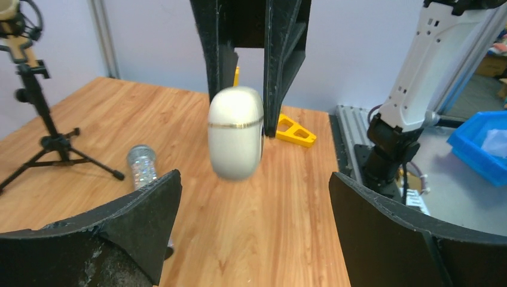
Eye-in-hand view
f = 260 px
Q: distance gripper fingertips→the white earbud located at (x=237, y=112)? A rough figure will do. Spell it out.
A: five centimetres
